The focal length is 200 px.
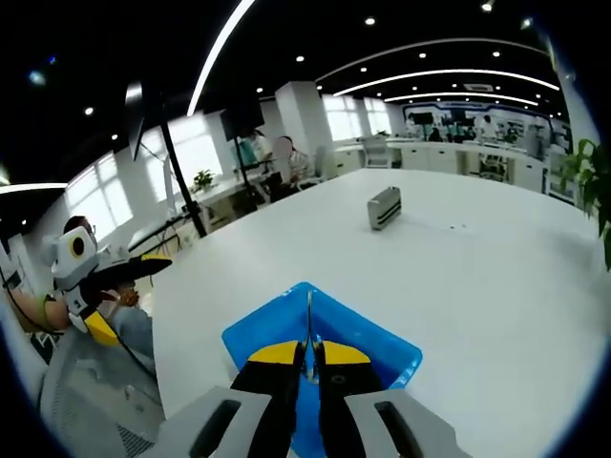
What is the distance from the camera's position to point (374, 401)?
48 mm

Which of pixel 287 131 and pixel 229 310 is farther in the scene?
pixel 287 131

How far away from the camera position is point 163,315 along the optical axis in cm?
31.9

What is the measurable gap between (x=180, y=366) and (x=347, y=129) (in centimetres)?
626.3

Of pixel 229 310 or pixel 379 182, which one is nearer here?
pixel 229 310

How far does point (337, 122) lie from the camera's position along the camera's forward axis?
16.042 ft

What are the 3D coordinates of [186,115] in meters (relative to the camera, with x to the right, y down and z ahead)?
(-2.537, -2.698, 3.002)

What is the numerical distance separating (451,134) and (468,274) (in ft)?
18.086

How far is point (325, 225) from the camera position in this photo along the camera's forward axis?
0.510 m

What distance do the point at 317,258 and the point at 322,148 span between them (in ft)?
6.870

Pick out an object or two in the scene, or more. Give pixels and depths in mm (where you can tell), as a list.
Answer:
- container (268,329): 226 mm
- tweezers (310,320)

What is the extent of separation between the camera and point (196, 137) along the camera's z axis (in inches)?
130.44

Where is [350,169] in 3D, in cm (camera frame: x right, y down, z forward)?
(71.9, -126.5, 316.2)

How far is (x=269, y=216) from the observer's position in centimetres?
69.2

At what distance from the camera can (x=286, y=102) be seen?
3.324m

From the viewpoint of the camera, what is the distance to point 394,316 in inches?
8.81

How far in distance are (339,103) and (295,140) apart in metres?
2.519

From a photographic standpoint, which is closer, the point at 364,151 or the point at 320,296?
the point at 320,296
